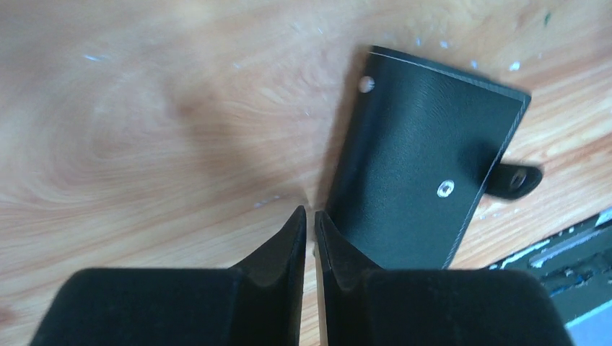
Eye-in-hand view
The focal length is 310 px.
Question: Work out how far the spot at pixel 37,34 is from the camera's viewpoint.
(a) 221 millimetres
(b) 103 millimetres
Answer: (b) 103 millimetres

Question: Quick one: depth of the spot at pixel 141,71?
(a) 168 millimetres
(b) 115 millimetres
Answer: (b) 115 millimetres

Question: Find the depth of the spot at pixel 423,35.
(a) 59 millimetres
(b) 91 millimetres
(c) 140 millimetres
Answer: (c) 140 millimetres

Question: Distance of the spot at pixel 37,34 relative to the spot at pixel 265,151?
(a) 88 millimetres
(b) 14 millimetres
(c) 48 millimetres
(d) 26 millimetres
Answer: (a) 88 millimetres

